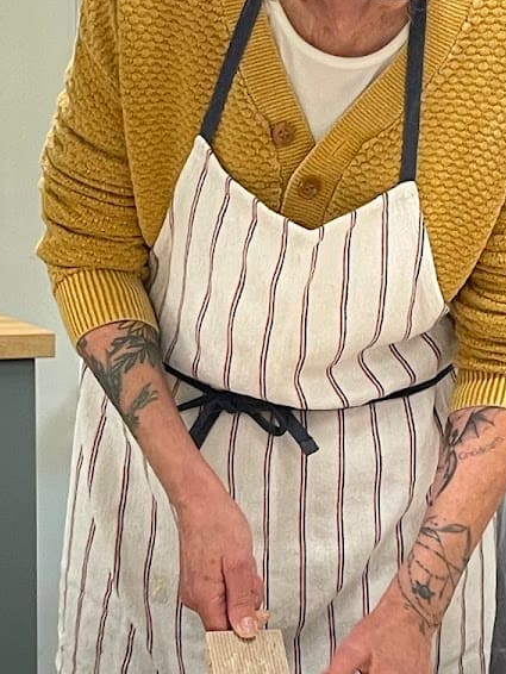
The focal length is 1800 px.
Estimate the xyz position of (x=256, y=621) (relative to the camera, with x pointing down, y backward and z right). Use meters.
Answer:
(0.23, -1.46, 0.00)

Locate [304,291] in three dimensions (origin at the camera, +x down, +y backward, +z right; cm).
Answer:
(-4, -160, 5)

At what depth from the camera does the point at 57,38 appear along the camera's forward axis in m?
2.87

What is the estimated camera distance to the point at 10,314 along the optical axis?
2.89 m

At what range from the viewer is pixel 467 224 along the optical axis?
1.59 metres

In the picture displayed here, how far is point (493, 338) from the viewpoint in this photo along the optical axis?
1.62 m

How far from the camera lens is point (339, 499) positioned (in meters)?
1.68

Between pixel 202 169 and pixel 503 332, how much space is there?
0.31 m

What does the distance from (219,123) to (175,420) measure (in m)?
0.27

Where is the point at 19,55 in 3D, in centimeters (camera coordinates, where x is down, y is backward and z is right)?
(-44, -285, -37)

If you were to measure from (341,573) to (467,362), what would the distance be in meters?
0.24

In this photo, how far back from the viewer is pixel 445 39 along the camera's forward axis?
1.55 meters

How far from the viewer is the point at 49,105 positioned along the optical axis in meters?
2.87

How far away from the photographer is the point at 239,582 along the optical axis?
149cm

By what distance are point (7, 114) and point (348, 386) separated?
1353 millimetres

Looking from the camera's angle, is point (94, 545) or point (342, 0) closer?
point (342, 0)

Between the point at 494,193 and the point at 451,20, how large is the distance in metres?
0.16

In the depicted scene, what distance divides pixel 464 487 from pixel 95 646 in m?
0.42

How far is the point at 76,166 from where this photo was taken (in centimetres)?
164
